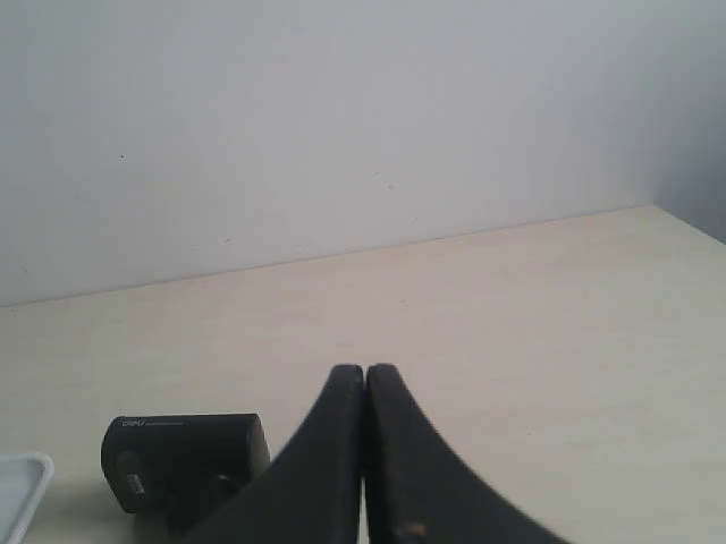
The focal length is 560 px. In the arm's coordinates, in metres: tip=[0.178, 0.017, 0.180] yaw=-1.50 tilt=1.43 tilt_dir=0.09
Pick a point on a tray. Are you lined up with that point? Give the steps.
Tray: pixel (19, 487)
Where the gripper would land if it went straight down: below the image
Error right in the image: about -0.281 m
Error up in the image: about 0.189 m
Image right, in the arm's axes = (cos(yaw), sin(yaw)) = (cos(-1.50), sin(-1.50)) = (0.071, -0.997)
Image up, in the arm's axes = (-sin(yaw), cos(yaw)) = (0.997, 0.071)
Move = error right * image right + error up * image up = -0.281 * (0.071, -0.997) + 0.189 * (0.997, 0.071) = (0.168, 0.294) m
Target = tip + move = (0.178, 0.017) + (0.168, 0.294) = (0.346, 0.311) m
Length of the move = sqrt(0.168^2 + 0.294^2) = 0.339 m
Lined up (within 0.02 m)? 0.339 >= 0.02, so no
